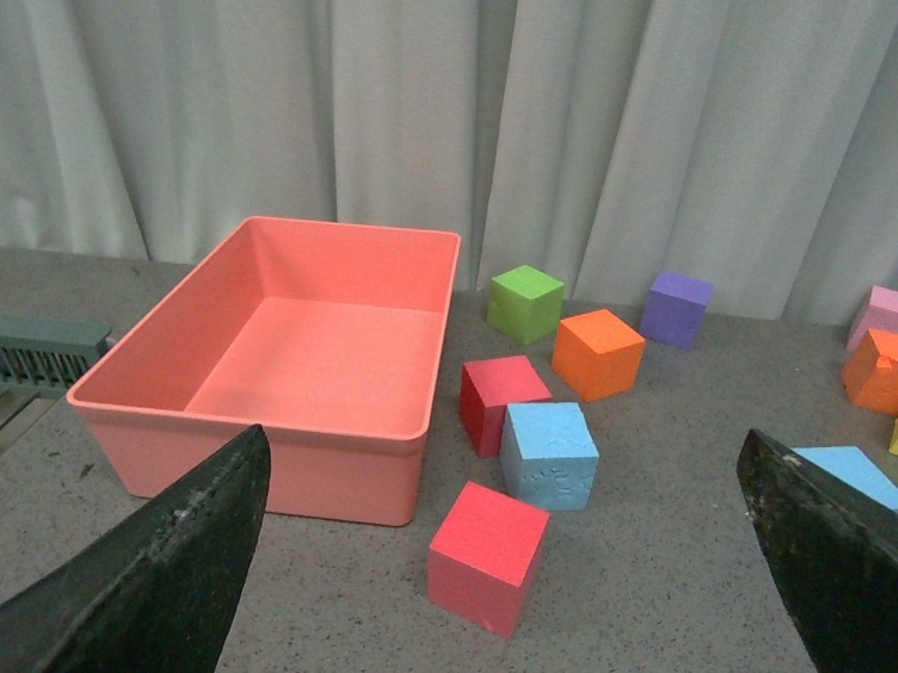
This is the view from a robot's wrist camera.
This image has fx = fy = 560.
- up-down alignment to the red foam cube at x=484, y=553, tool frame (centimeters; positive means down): 20.8
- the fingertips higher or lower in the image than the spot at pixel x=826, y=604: higher
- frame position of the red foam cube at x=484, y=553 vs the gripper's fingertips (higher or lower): lower
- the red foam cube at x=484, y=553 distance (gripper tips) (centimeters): 25.5
